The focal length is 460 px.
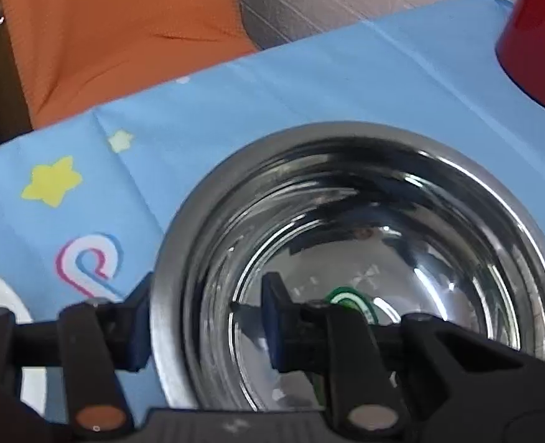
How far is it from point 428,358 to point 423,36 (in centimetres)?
38.0

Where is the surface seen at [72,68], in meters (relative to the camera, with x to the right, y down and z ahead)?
(-0.303, -0.228, 0.630)

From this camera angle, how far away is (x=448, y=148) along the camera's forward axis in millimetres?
162

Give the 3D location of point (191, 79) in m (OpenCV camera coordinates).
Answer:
(-0.057, -0.100, 0.314)

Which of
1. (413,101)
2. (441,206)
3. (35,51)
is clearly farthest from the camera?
(35,51)

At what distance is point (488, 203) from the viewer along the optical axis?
15.6 cm

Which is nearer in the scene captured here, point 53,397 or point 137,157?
point 53,397

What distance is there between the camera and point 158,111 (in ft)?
0.959

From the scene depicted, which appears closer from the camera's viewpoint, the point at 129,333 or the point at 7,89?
the point at 129,333

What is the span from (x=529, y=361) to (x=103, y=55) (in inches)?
28.46

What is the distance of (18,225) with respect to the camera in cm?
23.0

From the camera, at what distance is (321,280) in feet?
0.547

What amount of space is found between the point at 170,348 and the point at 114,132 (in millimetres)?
203

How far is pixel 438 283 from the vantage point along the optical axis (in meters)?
0.173

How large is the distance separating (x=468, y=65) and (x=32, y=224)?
37.0 cm

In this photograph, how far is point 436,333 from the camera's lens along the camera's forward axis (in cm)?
9.0

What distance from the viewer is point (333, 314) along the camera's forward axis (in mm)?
100

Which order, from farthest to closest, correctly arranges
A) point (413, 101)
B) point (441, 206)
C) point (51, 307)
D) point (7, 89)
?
point (7, 89)
point (413, 101)
point (51, 307)
point (441, 206)

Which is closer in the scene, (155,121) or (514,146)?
(155,121)

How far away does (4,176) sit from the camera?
246 millimetres

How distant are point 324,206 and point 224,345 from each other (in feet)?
0.201

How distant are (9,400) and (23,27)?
2.109 feet

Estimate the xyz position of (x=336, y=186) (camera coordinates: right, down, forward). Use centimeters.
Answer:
(2.3, -1.2, 16.5)
